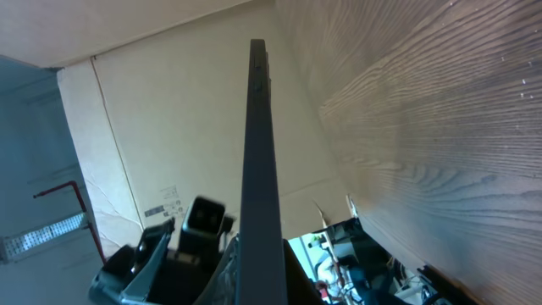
**From this vantage point, how far off is pixel (467, 219)?
Options: 32.4 centimetres | 94.5 centimetres | 55.3 centimetres**
32.4 centimetres

**Depth to pixel (427, 205), please.
Options: 176.3 centimetres | 85.0 centimetres | 41.0 centimetres**
41.0 centimetres

**For this image, is the camera closer to pixel (58, 181) or not, when compared with pixel (251, 230)?
Options: No | Yes**
No

**Quick check: how far is pixel (428, 229) from pixel (251, 230)?
Options: 30.9 centimetres | 46.0 centimetres**
46.0 centimetres

**Relative to the camera, is pixel (47, 266) farther off than pixel (428, 229)?
Options: Yes | No**
Yes

**Let me know the depth of pixel (110, 250).
Options: 166.5 centimetres | 87.1 centimetres**
87.1 centimetres

